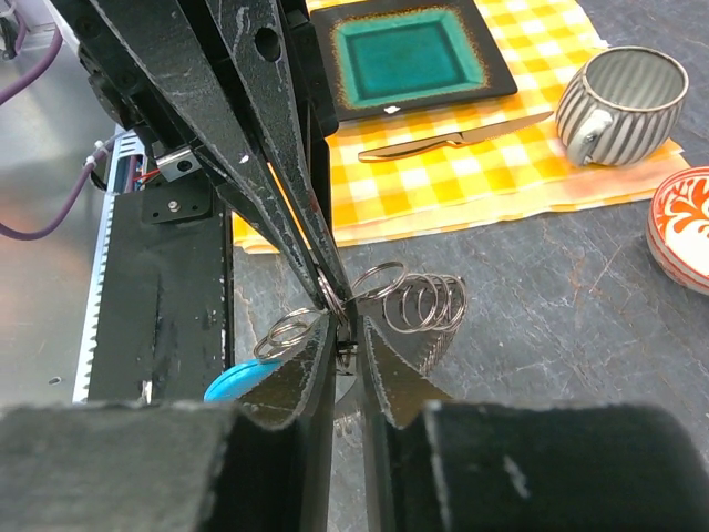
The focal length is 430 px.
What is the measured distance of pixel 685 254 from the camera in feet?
1.181

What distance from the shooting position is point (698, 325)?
343 millimetres

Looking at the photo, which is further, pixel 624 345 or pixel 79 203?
pixel 79 203

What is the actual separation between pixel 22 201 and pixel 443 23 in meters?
0.531

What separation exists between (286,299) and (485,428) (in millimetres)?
356

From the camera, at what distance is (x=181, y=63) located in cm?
12.3

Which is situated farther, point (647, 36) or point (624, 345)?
point (647, 36)

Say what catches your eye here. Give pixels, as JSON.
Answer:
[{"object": "keyring", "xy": [427, 300]}]

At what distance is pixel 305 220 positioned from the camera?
0.137 meters

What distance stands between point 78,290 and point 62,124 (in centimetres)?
24.7

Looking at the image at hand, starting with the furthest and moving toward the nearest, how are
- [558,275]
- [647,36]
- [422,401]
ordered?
[647,36] → [558,275] → [422,401]

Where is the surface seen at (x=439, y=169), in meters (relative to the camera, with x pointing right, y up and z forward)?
(0.087, 0.099, 0.436)

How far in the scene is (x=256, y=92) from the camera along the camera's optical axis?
128 mm

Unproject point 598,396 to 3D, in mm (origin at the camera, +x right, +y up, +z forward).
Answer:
(185, -97, 323)

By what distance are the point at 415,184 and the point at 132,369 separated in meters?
0.306

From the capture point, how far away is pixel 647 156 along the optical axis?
0.400 m

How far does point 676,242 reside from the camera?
364 millimetres

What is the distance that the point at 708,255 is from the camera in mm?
357
